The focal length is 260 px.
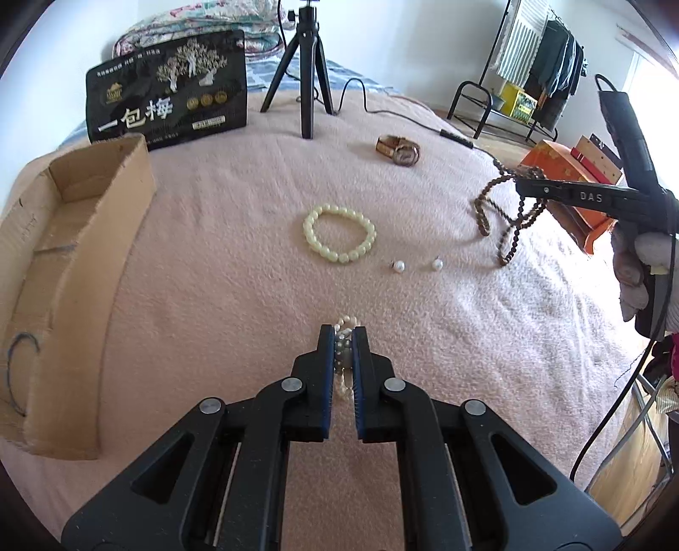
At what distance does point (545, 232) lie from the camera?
0.30m

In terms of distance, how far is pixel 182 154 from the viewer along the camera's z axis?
258 mm

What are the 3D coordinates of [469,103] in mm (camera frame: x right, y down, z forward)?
(1106, -1417, 1737)

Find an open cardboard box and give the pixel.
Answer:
[84,237]

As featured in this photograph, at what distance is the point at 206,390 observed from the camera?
0.12m

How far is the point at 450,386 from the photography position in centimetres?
14.6

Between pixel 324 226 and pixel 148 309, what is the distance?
0.494 ft

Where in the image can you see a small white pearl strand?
[343, 324]

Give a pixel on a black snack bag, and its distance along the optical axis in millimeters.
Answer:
(168, 91), 227 millimeters

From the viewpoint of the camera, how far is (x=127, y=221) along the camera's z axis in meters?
0.15

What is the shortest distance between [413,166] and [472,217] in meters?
0.10

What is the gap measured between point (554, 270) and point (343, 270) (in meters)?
0.27

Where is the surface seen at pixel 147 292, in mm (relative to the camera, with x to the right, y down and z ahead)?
(-136, 18, 147)

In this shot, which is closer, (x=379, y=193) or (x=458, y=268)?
(x=458, y=268)

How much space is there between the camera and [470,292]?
0.20m

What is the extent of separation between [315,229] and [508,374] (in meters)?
0.19

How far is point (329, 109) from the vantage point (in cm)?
38.9

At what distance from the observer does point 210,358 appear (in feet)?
0.43

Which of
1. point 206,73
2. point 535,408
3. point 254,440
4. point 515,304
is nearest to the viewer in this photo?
point 254,440

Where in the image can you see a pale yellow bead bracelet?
(339, 233)

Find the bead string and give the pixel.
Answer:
[509, 237]

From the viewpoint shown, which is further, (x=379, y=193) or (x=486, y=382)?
(x=379, y=193)

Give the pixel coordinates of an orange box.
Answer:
[564, 170]
